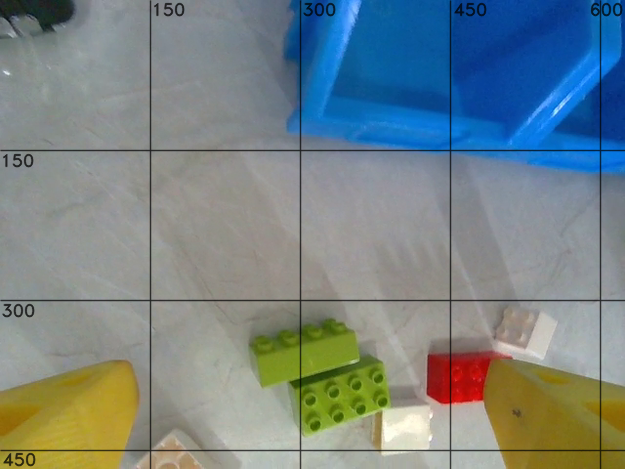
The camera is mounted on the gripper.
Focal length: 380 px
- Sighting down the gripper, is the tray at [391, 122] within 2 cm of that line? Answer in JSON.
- {"answer": false}
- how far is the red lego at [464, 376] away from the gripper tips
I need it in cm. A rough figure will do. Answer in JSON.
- {"answer_cm": 23}
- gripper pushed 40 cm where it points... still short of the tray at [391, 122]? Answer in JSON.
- {"answer": false}
